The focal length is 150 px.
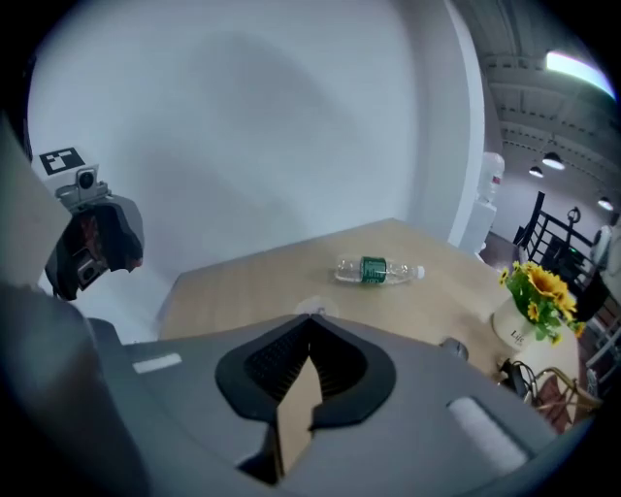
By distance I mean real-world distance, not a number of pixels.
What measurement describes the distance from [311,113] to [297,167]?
0.190 meters

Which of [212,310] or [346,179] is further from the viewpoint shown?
[346,179]

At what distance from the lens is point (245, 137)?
347 millimetres

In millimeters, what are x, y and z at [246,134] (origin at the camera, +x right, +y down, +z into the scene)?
(-186, -319, 344)

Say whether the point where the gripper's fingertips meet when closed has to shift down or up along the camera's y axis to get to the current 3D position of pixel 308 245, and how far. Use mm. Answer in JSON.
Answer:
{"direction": "up", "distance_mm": 53}

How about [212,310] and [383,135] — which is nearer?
[212,310]

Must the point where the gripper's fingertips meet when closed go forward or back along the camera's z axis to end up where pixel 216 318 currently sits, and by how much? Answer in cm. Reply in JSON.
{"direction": "forward", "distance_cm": 17.6}

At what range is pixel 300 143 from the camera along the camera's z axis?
41.4cm

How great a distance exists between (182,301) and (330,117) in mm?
734

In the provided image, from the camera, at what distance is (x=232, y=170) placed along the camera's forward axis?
1.229 feet

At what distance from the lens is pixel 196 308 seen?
30.3cm

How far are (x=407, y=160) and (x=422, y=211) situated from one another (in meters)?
0.360

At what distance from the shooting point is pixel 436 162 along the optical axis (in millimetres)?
626

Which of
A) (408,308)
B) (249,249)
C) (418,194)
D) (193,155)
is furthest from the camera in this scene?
(418,194)

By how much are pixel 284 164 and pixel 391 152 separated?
503mm

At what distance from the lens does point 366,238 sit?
56.5 cm

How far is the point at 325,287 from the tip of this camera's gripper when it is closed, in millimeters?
261

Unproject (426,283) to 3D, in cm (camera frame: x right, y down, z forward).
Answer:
(31.0, 10.5, 33.0)

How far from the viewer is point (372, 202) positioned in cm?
64.4

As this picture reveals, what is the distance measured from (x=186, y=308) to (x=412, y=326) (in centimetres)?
53.7

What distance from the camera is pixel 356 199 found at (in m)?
0.600

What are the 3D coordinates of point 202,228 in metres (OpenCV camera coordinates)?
(-0.350, -0.053, 0.407)

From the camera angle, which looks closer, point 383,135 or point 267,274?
point 267,274

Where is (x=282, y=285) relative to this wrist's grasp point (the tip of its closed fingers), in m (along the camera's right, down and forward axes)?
(-0.068, 0.054, 0.266)

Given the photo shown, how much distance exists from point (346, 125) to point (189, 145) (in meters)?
0.513

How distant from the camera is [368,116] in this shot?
17.54 inches

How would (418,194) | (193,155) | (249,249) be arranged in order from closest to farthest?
(193,155)
(249,249)
(418,194)
